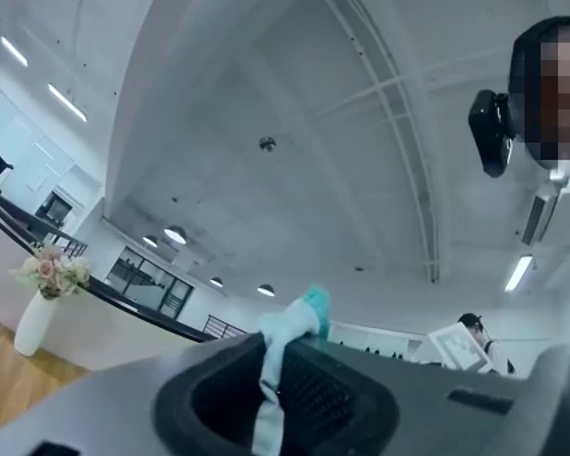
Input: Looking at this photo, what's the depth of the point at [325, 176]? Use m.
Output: 3.2 metres.
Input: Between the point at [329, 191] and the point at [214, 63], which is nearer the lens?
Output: The point at [214, 63], it seems.
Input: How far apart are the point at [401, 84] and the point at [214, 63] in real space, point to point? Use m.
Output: They're about 2.1 metres apart.
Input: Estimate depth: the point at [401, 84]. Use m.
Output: Its depth is about 1.6 metres.
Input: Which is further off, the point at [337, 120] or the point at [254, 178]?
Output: The point at [254, 178] is further.
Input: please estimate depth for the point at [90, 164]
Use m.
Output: About 3.4 metres from the camera.
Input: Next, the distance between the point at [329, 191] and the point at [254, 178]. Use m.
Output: They're about 1.4 metres apart.
